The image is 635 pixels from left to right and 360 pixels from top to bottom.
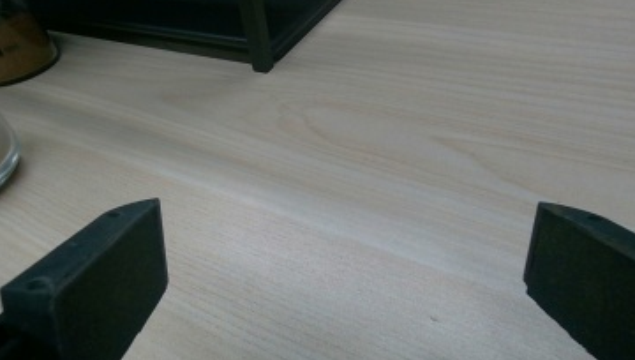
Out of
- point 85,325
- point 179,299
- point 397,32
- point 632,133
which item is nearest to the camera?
point 85,325

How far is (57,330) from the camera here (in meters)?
0.054

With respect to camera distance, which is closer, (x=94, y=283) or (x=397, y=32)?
(x=94, y=283)

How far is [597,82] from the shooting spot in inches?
10.35

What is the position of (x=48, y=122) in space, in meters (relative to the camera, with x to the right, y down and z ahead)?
(-0.205, -0.044, 0.287)

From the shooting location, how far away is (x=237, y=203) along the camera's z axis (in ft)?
0.691

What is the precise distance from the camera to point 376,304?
0.163 meters

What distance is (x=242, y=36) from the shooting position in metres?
0.323

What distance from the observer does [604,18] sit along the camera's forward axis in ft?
1.070

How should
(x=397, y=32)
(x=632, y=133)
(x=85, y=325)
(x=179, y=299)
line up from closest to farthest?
(x=85, y=325) < (x=179, y=299) < (x=632, y=133) < (x=397, y=32)

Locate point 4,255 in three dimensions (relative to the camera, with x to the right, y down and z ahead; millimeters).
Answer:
(-166, 40, 198)

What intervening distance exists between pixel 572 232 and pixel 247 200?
16.0 cm

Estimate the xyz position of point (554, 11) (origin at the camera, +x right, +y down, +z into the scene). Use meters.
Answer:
(0.209, -0.149, 0.343)

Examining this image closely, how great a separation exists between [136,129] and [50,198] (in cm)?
7.2

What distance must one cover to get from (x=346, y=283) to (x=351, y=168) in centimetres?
7.4

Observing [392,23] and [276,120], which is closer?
[276,120]

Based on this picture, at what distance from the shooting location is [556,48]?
11.73 inches

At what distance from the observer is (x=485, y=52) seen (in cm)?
30.3

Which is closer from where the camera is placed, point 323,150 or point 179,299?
point 179,299

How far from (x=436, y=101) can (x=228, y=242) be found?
167 millimetres

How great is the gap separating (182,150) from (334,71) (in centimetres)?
13.2

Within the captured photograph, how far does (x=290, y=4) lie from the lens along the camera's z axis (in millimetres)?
368

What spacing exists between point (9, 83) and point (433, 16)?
39.1cm
